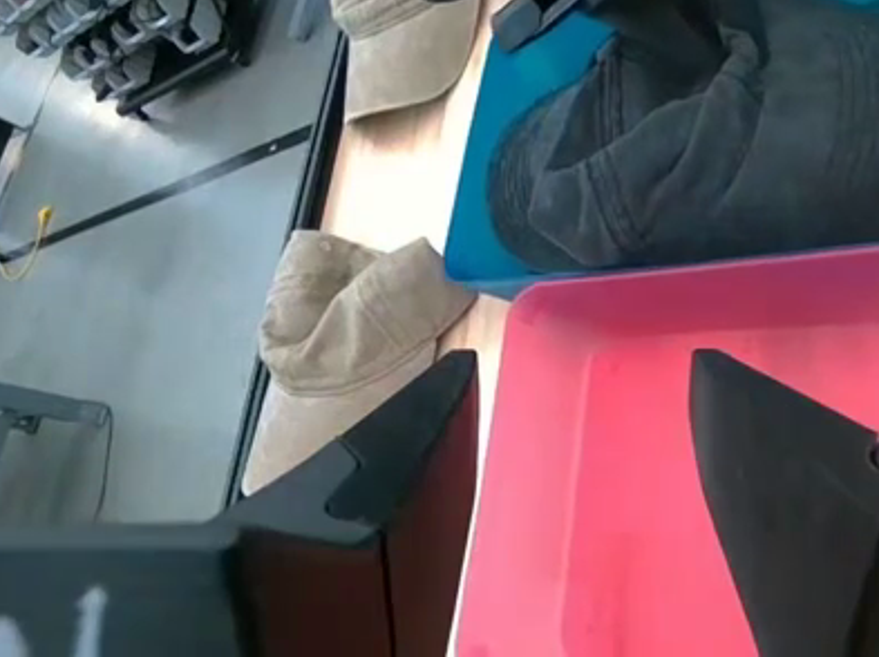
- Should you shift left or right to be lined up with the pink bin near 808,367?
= right
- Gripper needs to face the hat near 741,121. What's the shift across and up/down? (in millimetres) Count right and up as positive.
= [82, 7]
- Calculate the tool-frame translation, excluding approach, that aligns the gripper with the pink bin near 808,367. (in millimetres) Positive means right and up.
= [126, -110]
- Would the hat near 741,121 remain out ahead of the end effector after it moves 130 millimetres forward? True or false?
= true
